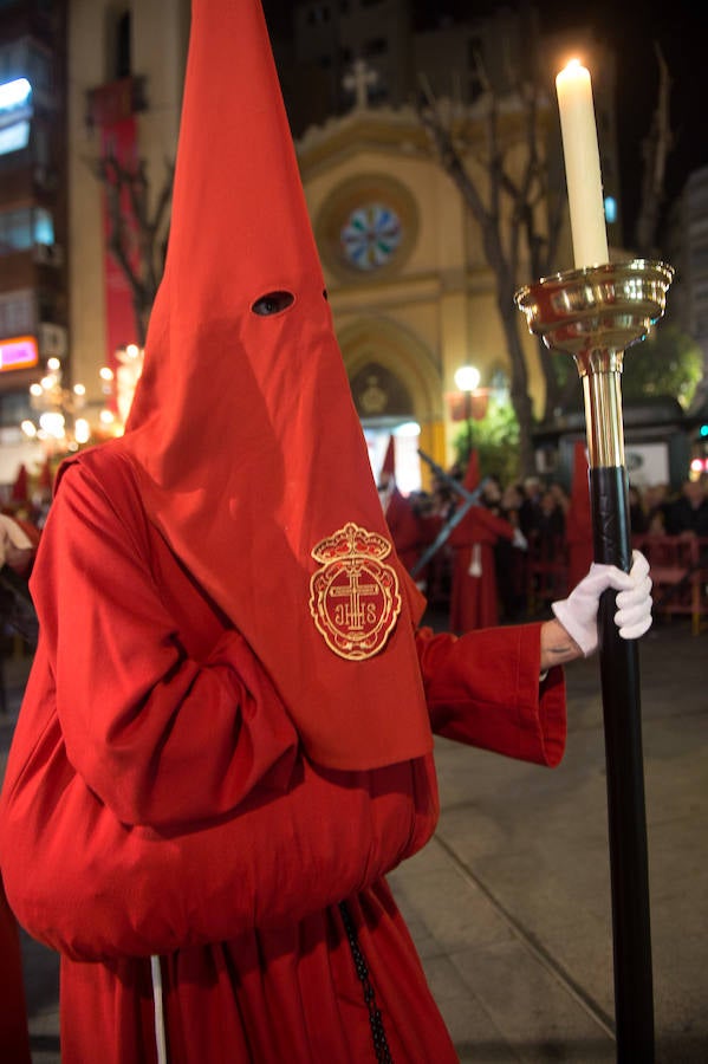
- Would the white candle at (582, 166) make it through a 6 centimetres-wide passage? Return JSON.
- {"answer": true}
